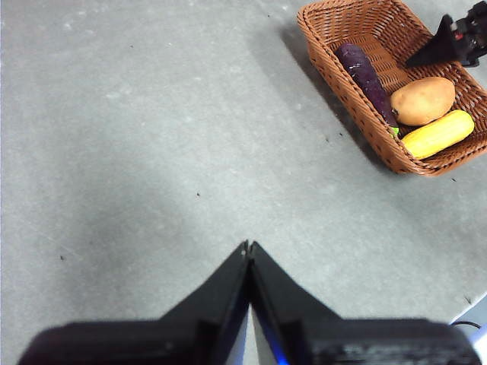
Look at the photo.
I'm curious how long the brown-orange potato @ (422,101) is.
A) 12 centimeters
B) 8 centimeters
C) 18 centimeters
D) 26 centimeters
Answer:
B
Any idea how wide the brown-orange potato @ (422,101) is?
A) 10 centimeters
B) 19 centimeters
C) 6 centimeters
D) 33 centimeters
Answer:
C
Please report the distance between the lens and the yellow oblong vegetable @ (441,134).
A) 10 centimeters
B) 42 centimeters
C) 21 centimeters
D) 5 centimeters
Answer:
B
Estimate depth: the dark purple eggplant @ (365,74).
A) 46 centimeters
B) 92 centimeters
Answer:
A
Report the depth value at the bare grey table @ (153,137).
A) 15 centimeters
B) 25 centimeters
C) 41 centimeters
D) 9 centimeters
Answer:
C
